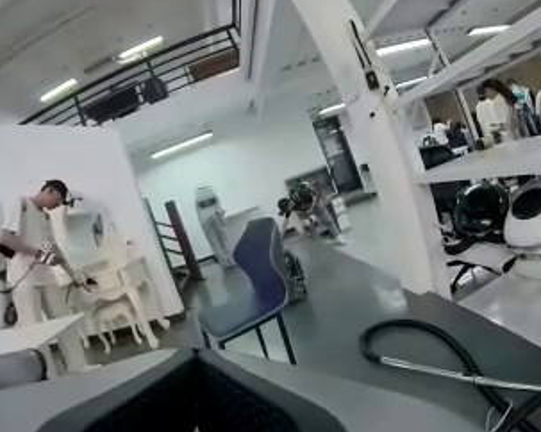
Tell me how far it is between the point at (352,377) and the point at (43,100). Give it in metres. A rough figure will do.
8.2
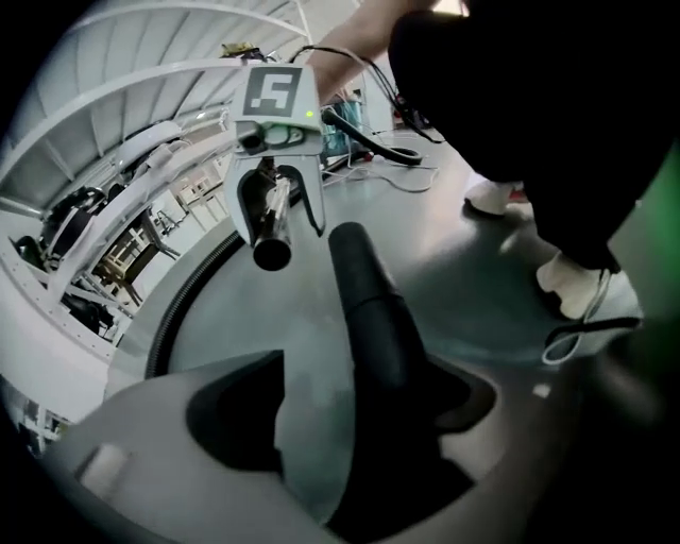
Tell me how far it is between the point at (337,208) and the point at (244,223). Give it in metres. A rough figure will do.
0.3
